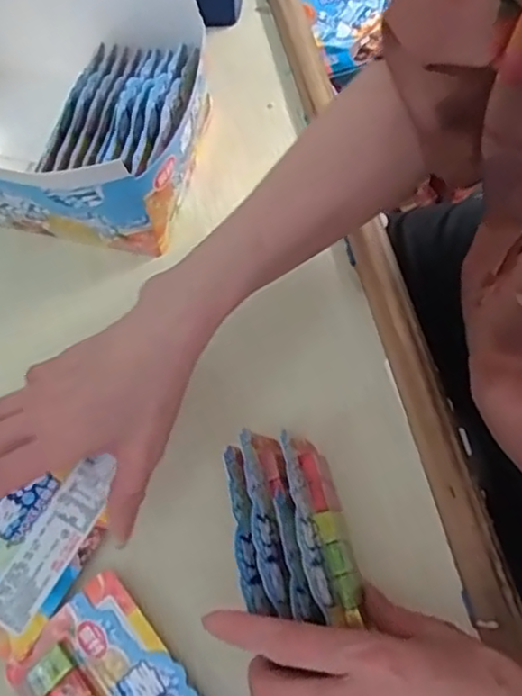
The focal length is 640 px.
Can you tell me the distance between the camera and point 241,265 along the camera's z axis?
347 mm

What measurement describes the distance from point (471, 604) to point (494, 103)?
0.269 m

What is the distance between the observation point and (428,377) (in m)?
0.420

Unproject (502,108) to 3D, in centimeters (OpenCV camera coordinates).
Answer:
(10.9, -10.9, 28.5)

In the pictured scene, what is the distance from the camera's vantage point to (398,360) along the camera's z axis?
0.430 meters

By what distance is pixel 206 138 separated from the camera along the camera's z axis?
1.703 feet

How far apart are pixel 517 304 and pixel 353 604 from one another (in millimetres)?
180

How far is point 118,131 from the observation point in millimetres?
438

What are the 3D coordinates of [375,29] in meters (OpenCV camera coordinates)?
(0.108, -0.303, 0.591)

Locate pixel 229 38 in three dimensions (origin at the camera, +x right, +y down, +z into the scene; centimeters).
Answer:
(-2.9, -28.7, 57.3)

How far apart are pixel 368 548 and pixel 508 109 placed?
0.851ft

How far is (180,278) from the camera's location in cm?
35.0

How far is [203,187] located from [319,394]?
0.198m

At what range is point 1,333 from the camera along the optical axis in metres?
0.458

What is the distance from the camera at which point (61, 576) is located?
0.382 m

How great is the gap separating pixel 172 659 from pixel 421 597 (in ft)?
0.476

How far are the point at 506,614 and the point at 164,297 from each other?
25.5cm

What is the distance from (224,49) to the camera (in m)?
0.564
